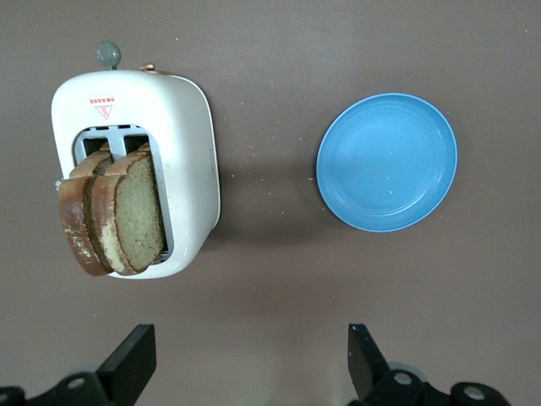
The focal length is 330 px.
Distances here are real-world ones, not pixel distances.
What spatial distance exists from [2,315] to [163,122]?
531 millimetres

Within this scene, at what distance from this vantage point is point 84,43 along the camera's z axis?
1.444 feet

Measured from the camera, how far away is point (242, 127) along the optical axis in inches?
18.55

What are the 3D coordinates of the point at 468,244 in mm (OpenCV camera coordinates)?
(314, 60, 522)

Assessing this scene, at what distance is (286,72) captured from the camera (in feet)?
1.469

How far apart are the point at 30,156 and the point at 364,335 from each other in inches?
21.65

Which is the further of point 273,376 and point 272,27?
point 273,376

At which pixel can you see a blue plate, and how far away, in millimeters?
[386,161], 478 millimeters

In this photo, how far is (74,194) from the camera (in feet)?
0.879

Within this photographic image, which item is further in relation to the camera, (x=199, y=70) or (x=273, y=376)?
(x=273, y=376)

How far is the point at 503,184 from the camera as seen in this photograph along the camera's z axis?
1.614 feet

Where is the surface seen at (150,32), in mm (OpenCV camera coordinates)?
(-164, -233, 435)

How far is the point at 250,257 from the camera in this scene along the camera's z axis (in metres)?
0.534

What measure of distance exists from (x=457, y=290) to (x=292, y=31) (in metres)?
0.484

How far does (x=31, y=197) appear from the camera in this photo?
1.665 ft

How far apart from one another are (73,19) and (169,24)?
128mm

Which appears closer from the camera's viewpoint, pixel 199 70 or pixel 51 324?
pixel 199 70

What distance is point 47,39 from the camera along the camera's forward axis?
0.439 metres
